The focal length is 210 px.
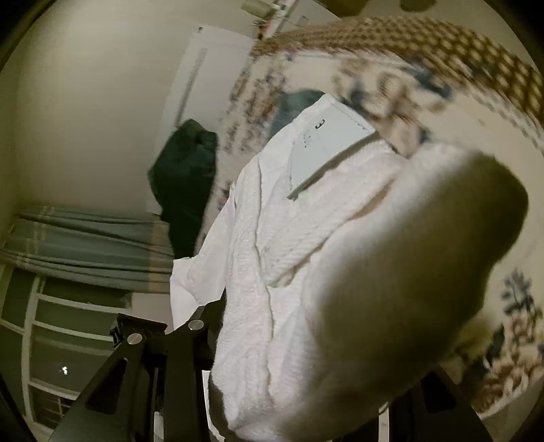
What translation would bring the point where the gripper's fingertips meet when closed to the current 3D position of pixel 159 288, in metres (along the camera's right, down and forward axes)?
(-1.012, 0.508, 1.510)

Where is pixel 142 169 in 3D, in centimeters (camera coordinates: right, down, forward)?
(-107.9, -50.3, 145.9)

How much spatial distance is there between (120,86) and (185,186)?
1057 millimetres

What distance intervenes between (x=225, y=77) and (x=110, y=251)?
6.081 ft

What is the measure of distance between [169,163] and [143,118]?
1.693 ft

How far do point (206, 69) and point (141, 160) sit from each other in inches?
35.42

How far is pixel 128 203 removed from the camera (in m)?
1.606

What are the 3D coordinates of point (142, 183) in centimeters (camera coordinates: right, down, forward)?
(-111.3, -39.5, 153.6)

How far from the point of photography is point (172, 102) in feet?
3.936

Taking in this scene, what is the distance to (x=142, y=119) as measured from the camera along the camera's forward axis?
1213mm

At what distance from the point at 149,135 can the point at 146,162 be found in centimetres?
23.5

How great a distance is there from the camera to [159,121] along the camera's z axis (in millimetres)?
1261

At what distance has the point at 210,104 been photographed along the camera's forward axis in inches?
50.33

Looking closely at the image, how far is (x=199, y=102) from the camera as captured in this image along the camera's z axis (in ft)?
4.097

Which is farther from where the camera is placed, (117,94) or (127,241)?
(127,241)

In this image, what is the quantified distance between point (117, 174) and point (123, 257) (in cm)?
78.0

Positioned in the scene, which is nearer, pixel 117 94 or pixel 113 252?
pixel 117 94

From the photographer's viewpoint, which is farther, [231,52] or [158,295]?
[158,295]

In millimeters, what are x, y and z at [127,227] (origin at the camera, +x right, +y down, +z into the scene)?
(-1407, -16, 1695)

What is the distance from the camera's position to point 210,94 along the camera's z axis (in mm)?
1227

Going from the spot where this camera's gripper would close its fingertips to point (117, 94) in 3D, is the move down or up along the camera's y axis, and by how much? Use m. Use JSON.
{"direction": "up", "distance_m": 1.064}

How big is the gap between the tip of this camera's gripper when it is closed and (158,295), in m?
1.917

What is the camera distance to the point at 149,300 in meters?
1.556

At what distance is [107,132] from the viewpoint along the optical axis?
1152mm
